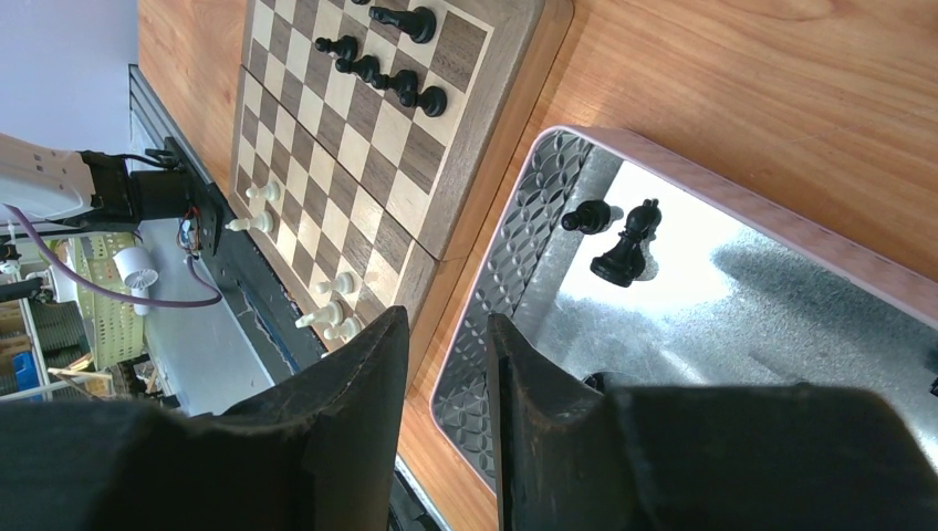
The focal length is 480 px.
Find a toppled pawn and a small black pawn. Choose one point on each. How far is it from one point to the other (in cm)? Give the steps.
Toppled pawn: at (366, 66), depth ≈ 27.6 cm
Small black pawn: at (343, 47), depth ≈ 28.8 cm
Gap in the image plane ≈ 2.4 cm
Depth gap = 28.8 − 27.6 = 1.2 cm
Total distance = √(gap in the image plane² + depth gap²) = √(2.4² + 1.2²) = 2.7 cm
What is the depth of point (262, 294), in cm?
52.1
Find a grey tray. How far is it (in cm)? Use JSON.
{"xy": [753, 306], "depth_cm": 18.0}
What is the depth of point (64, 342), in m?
3.931
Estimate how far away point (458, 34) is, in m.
0.233
